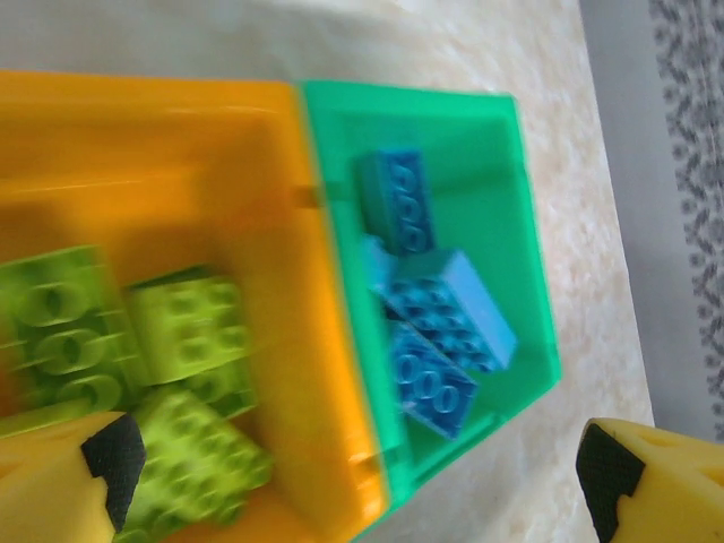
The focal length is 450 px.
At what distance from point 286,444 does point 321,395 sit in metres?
0.043

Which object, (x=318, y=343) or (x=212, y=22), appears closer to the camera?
(x=318, y=343)

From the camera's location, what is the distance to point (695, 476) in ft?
0.218

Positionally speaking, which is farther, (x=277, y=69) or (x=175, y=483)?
(x=277, y=69)

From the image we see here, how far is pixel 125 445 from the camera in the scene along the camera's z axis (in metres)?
0.089

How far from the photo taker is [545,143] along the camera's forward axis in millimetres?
378

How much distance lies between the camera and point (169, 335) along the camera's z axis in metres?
0.147

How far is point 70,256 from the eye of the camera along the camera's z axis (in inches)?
5.63

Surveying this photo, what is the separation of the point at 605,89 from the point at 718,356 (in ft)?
1.038

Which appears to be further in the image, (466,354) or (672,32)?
(672,32)

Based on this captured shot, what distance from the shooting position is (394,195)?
237 mm

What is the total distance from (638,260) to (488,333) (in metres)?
0.405

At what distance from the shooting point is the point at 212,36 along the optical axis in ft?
0.655

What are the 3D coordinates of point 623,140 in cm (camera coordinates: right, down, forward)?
(29.8, -14.9, 48.8)

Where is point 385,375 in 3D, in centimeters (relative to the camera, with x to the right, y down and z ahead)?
(1.0, 3.3, 14.8)

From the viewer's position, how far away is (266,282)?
0.517 ft

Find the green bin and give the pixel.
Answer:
(475, 136)

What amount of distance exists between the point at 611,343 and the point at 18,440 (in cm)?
48.0
